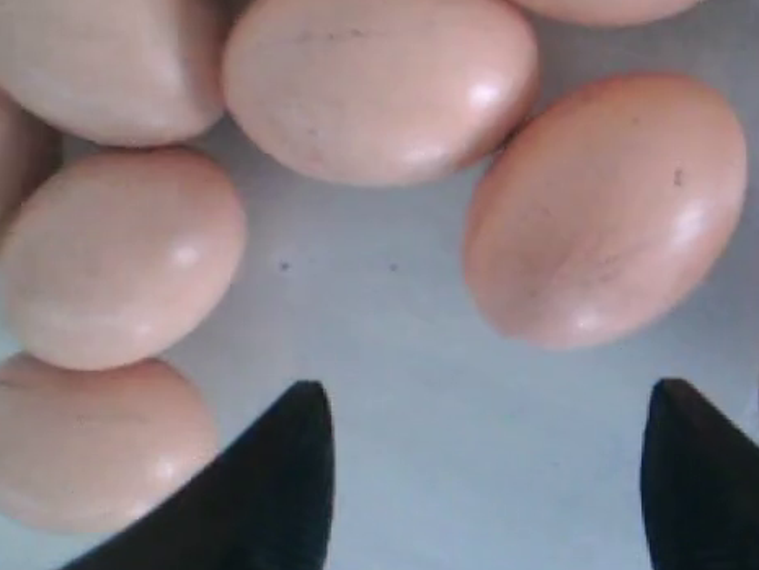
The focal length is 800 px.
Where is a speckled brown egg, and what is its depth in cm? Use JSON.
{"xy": [75, 453], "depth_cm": 17.2}
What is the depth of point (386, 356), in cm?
19.5
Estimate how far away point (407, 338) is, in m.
0.192
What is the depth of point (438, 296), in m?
0.186
